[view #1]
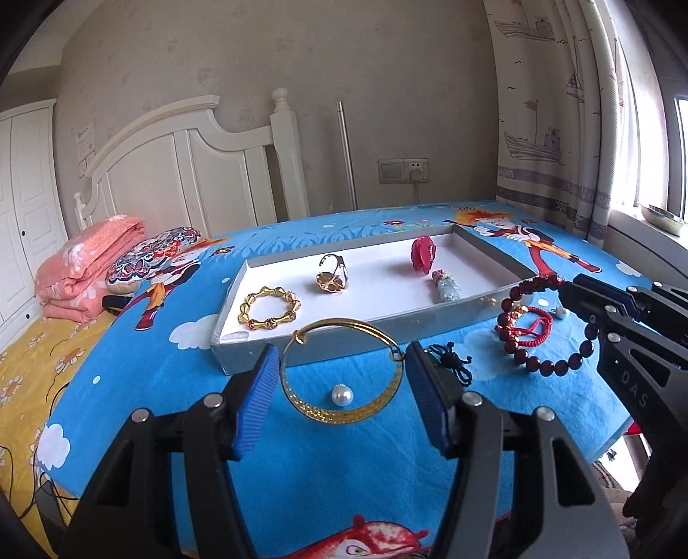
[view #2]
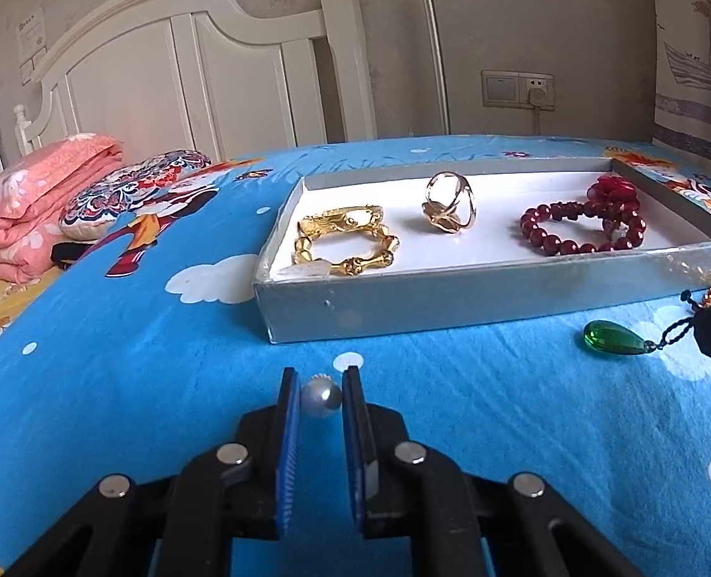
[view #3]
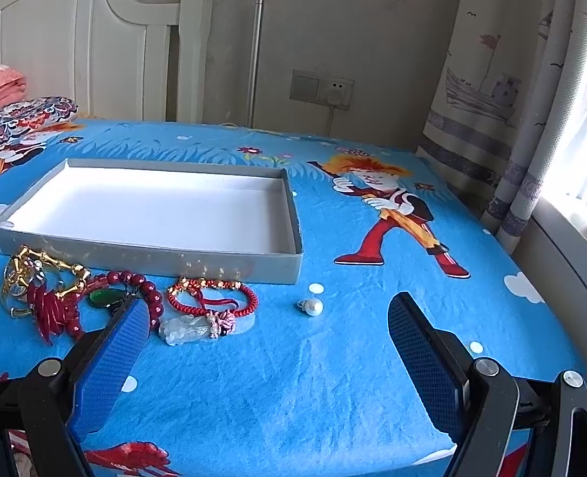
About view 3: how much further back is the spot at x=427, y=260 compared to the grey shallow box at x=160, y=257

~9.0 centimetres

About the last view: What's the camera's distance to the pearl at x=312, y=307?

~25.1 centimetres

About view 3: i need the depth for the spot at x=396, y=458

~16.1 centimetres

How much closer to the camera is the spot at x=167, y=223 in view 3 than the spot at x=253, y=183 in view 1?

56.0 centimetres

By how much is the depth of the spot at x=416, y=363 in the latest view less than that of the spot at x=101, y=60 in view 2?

79.9 centimetres

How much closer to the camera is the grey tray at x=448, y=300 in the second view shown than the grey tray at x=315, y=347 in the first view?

2.7 centimetres

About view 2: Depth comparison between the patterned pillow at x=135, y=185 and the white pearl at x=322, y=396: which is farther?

The patterned pillow

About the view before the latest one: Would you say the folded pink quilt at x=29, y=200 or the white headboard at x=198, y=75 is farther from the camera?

The white headboard

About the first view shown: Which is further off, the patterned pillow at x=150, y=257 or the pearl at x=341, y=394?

The patterned pillow

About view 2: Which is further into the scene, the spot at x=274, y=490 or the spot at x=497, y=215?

The spot at x=497, y=215

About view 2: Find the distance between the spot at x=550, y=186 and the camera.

~30.0 centimetres

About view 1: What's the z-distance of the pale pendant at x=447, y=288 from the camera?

~24.2 centimetres

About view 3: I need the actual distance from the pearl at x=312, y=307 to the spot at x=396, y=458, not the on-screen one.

~13.0 centimetres

